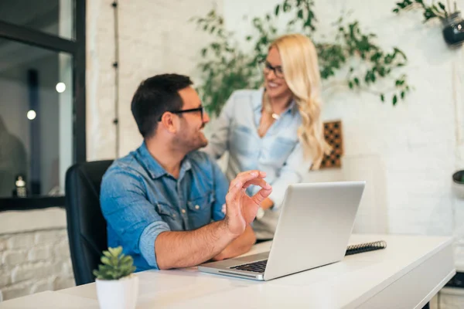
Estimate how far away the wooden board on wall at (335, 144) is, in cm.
318.8
